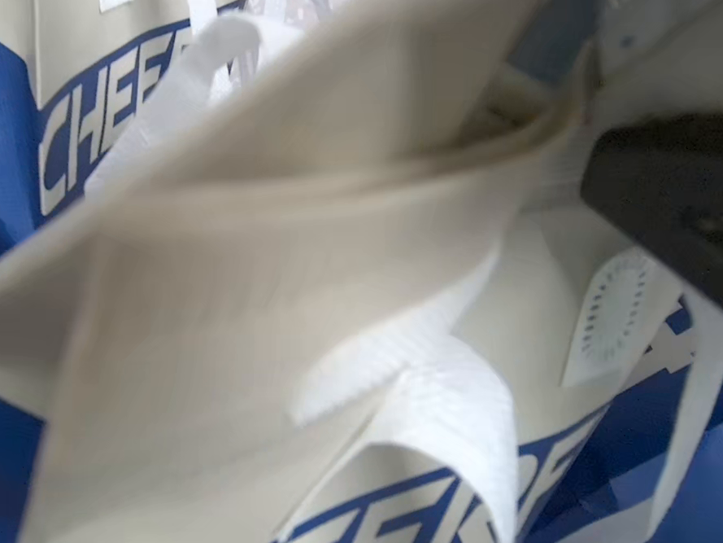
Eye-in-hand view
Q1. Estimate depth: the surface at (78,123). (Unit: inches) Just the number.
A1. 6.2

Q2. Okay, the surface at (13,134) versus the surface at (621,211): which one's closer to the camera?
A2. surface at (621,211)

Q3. What's the distance from my viewpoint to the surface at (25,133)? (Unit: inches) Just the number.
A3. 6.1

Q4. How far from the surface at (621,211) is the surface at (13,134)? (Unit: inches) Just the number.
A4. 6.3

Q5. From the surface at (78,123), how far is the surface at (25,133)? (Unit: inches) Just the number.
A5. 0.7

